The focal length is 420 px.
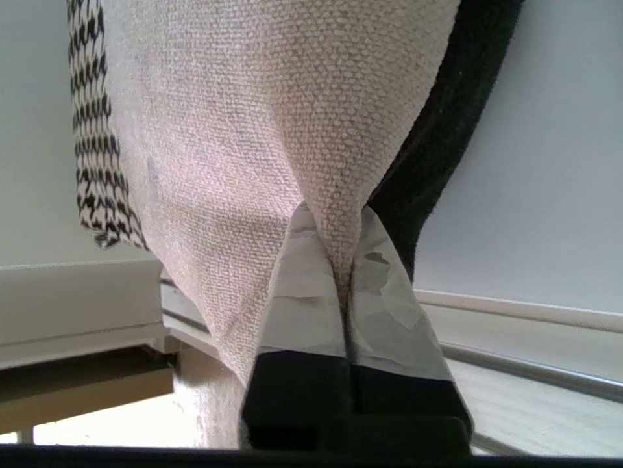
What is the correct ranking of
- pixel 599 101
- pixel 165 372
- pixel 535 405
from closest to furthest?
pixel 599 101 → pixel 535 405 → pixel 165 372

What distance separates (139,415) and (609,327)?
917 millimetres

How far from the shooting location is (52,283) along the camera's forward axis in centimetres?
47.9

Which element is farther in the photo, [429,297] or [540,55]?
[429,297]

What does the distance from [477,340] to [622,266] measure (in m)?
0.07

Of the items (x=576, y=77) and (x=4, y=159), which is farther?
(x=4, y=159)

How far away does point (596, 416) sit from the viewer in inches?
6.67

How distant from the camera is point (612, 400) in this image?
0.541 ft

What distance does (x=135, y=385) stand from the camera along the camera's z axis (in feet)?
2.14

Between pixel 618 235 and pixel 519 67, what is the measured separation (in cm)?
7.9

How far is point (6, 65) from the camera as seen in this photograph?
429 millimetres

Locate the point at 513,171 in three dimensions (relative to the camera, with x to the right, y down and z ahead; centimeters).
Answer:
(8.9, -2.7, 18.8)

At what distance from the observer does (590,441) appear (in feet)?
0.56

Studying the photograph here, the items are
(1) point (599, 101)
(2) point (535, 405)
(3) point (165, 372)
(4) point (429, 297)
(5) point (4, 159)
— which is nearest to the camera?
(1) point (599, 101)

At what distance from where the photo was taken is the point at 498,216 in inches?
7.64

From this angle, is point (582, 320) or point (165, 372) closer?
point (582, 320)

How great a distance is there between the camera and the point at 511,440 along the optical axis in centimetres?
19.6

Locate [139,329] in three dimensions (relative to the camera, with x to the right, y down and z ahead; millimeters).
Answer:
(-228, 126, 540)

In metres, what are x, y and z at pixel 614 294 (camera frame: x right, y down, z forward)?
(0.115, 0.023, 0.162)

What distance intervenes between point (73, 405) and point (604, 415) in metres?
0.66

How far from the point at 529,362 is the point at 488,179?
0.275ft

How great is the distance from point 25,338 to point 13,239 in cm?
11.7

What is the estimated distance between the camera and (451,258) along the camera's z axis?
21.4 centimetres
